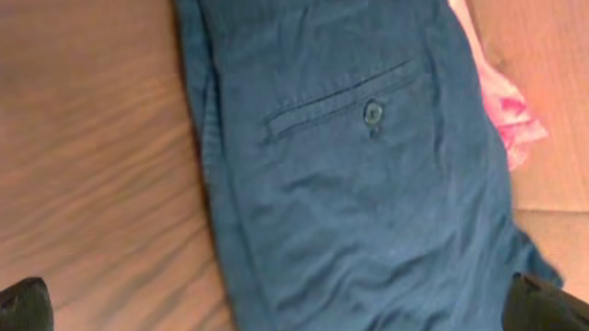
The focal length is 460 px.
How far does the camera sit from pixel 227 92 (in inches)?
9.65

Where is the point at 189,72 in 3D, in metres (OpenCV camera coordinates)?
(-0.058, -0.051, 0.249)

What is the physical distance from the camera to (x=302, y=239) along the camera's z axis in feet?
0.88

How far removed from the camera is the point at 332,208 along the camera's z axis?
0.918 ft

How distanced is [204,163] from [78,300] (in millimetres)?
93

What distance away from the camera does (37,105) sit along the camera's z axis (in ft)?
0.70

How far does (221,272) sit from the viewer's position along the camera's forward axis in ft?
0.90

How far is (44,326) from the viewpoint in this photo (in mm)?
94

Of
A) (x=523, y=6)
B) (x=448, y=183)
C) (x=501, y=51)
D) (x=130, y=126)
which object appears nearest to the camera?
(x=130, y=126)

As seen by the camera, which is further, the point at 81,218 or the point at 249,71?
the point at 249,71

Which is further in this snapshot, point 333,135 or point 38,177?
point 333,135

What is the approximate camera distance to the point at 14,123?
0.21 metres

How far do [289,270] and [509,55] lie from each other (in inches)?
12.46

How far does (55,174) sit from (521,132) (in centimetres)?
37.7

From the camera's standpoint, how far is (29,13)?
0.21 m

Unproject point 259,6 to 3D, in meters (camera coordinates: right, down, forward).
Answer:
(-0.019, -0.088, 0.250)

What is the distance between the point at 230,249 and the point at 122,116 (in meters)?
0.09

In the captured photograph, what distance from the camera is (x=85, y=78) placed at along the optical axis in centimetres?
22.8

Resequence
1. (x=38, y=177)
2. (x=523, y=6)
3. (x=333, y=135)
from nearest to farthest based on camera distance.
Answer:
1. (x=38, y=177)
2. (x=333, y=135)
3. (x=523, y=6)

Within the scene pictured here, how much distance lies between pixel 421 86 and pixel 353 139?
0.07 m

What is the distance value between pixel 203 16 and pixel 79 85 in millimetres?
74

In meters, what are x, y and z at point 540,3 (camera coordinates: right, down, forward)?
(0.216, -0.143, 0.406)

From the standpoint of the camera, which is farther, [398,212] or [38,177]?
[398,212]
